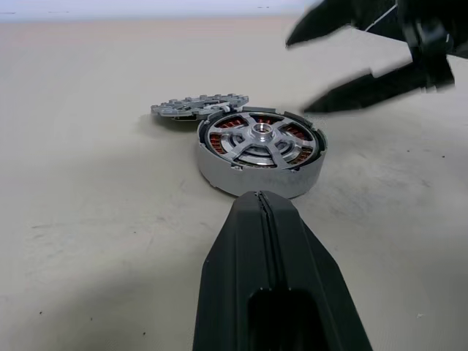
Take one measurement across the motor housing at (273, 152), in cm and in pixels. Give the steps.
Real span ~ 8.5 cm
Opposite edges: (198, 148), (325, 155)
Span in the image = sqrt((325 - 198)**2 + (155 - 148)**2) = 127 px
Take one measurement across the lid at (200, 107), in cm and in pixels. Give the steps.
Real span ~ 8.7 cm
Opposite edges: (154, 114), (248, 100)
Span in the image = sqrt((248 - 154)**2 + (114 - 100)**2) = 95 px
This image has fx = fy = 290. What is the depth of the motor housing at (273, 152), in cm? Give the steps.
Distance = focal length * real span / span in the image = 290 * 8.5 / 127 = 19.4 cm
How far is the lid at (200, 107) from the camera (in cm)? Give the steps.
Distance = focal length * real span / span in the image = 290 * 8.7 / 95 = 26.6 cm
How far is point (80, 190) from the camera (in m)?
0.185
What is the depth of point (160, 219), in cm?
17.0
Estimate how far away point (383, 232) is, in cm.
17.5
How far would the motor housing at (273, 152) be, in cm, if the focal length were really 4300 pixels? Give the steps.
Distance = focal length * real span / span in the image = 4300 * 8.5 / 127 = 287.8 cm
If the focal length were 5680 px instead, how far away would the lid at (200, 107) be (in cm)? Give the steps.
Distance = focal length * real span / span in the image = 5680 * 8.7 / 95 = 520.2 cm
